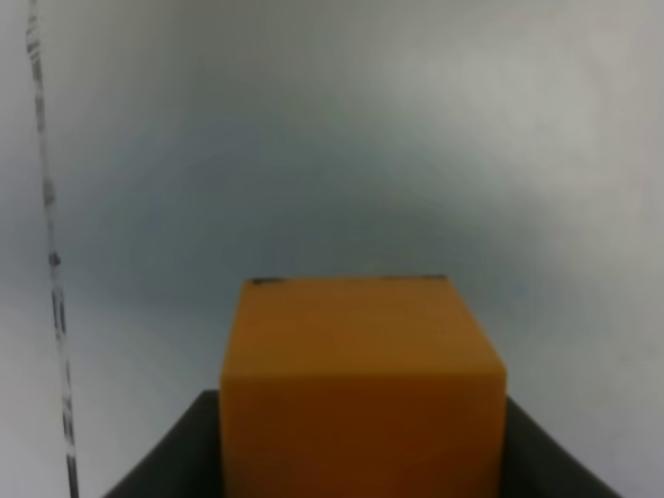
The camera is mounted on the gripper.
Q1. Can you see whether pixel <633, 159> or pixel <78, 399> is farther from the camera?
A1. Pixel <78, 399>.

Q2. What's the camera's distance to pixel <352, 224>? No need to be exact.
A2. 0.20 m.

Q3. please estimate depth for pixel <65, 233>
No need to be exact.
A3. 0.20 m.

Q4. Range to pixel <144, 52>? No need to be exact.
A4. 0.19 m.

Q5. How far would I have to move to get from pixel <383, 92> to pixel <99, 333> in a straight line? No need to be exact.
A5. 0.11 m.

